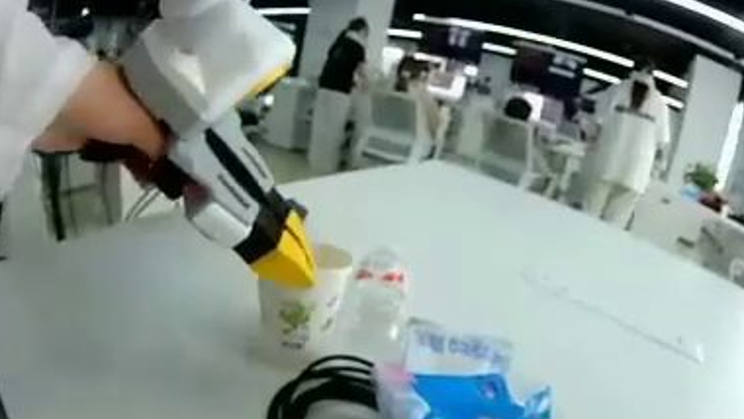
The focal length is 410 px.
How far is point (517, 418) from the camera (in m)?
0.235
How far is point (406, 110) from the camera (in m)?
2.670
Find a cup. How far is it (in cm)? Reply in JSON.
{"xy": [300, 316], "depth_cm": 29.2}
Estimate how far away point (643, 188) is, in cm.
223.8
